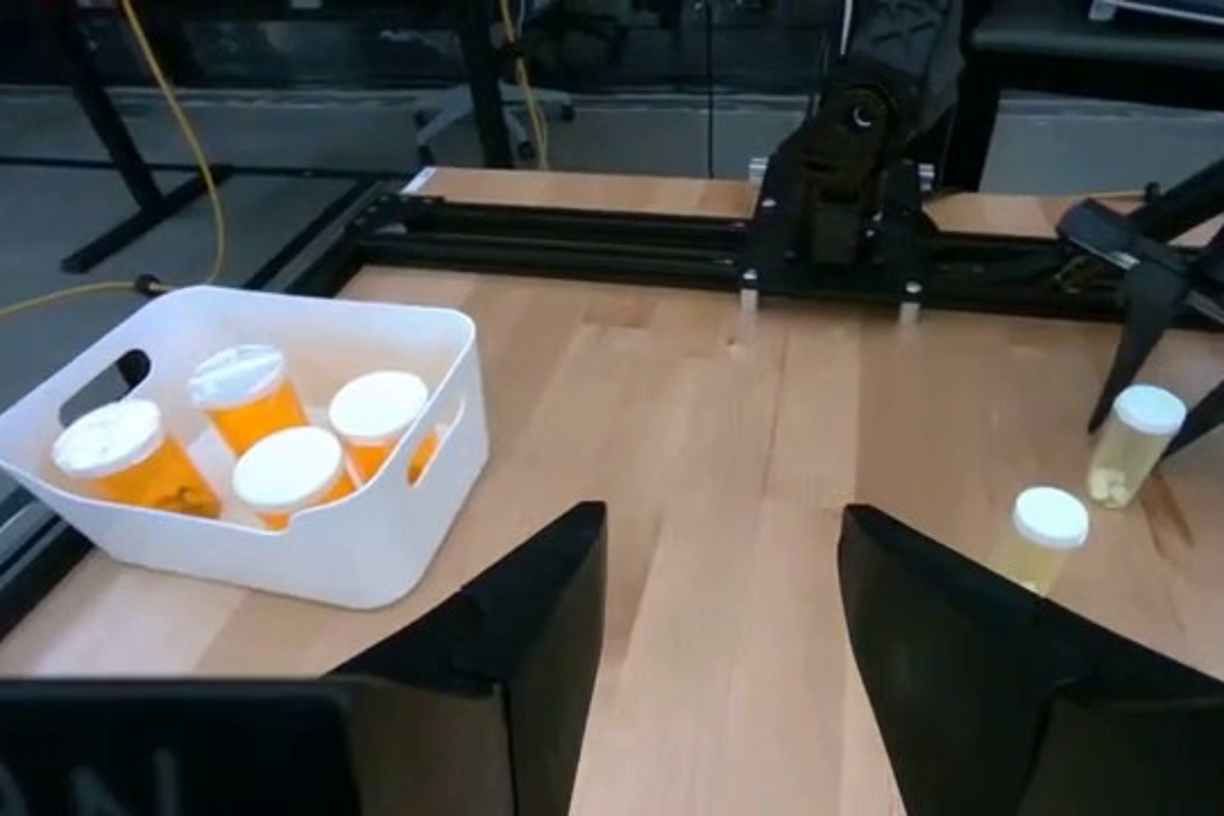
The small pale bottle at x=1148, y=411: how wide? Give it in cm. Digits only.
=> 2.7
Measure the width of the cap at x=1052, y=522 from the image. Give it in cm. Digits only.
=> 2.8
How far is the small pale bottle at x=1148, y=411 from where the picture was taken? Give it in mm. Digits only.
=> 328
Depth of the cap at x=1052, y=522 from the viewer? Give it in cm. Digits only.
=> 28.4
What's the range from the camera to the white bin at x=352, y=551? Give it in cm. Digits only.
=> 30.9
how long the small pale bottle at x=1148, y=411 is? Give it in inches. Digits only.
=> 2.5
